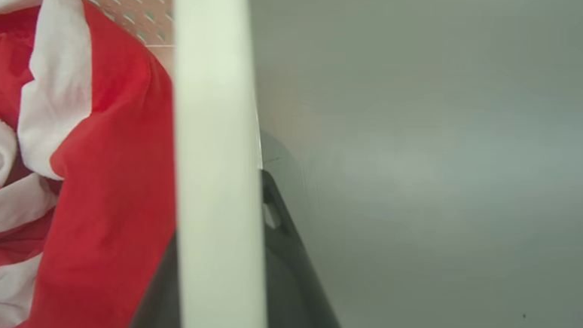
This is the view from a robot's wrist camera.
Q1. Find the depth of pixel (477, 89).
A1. 14.1 in

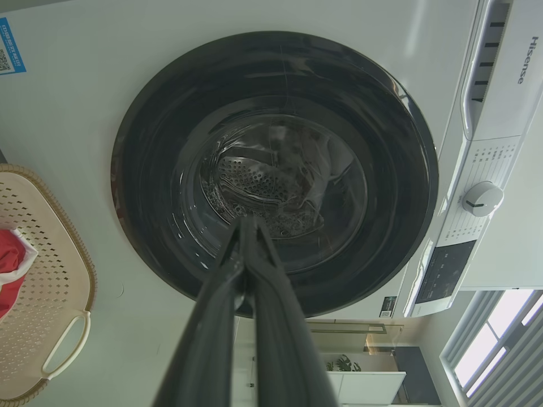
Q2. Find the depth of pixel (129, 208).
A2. 16.2 in

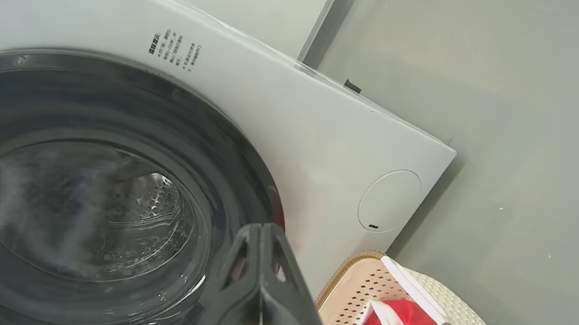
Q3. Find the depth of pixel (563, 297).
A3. 15.4 in

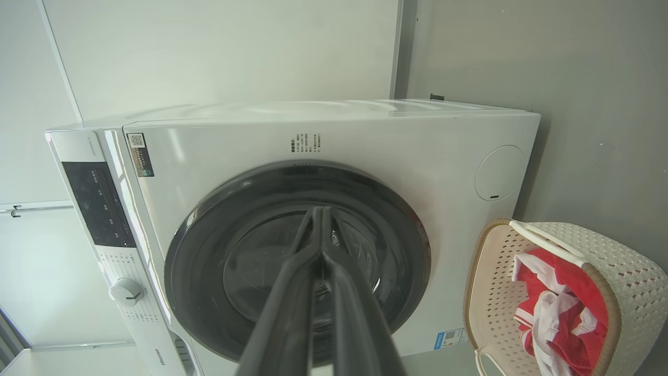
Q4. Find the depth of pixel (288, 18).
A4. 32.9 in

